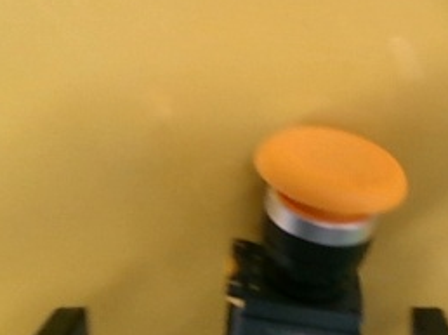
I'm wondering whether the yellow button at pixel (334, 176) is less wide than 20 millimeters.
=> No
